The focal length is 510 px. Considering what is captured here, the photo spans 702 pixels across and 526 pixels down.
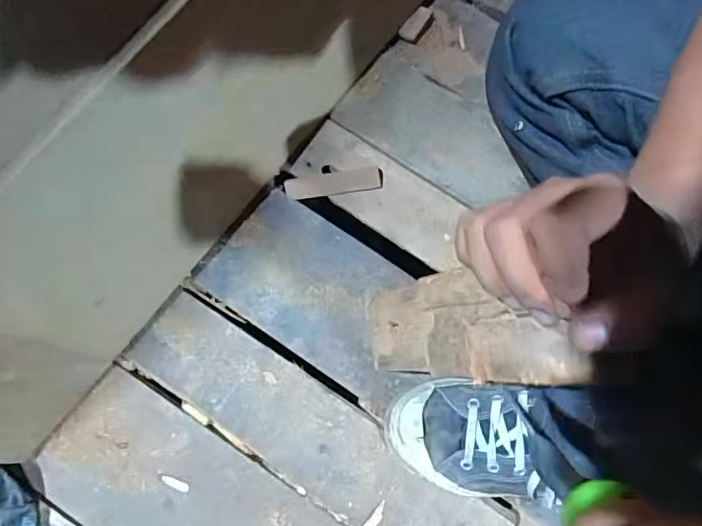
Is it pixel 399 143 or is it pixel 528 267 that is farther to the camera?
pixel 399 143

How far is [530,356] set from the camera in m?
0.249

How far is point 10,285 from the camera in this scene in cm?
37.5

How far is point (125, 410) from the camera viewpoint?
1.641ft

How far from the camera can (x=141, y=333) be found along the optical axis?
1.686 ft

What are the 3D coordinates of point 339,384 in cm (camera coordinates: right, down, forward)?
(-1.1, 11.7, 50.2)

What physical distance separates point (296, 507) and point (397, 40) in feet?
1.594

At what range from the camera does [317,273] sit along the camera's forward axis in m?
0.524

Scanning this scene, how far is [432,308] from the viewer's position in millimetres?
335

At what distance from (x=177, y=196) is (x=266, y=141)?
10.4 centimetres

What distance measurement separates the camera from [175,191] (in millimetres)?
442

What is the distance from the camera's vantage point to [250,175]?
1.658 ft

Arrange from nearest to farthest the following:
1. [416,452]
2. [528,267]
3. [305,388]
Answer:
[528,267]
[416,452]
[305,388]

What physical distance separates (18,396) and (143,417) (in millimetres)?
104

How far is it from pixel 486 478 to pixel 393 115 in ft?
1.181

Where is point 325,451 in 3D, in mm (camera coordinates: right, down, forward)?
(-23, 177, 486)

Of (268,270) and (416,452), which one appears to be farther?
(268,270)

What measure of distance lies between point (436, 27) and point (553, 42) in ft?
0.700

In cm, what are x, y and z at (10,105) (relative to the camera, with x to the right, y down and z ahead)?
(-20.3, -9.4, 31.8)

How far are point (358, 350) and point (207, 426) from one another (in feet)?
0.523

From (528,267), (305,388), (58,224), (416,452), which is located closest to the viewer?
(528,267)

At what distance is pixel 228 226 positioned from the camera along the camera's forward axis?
519 millimetres

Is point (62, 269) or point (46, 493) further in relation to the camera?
point (46, 493)
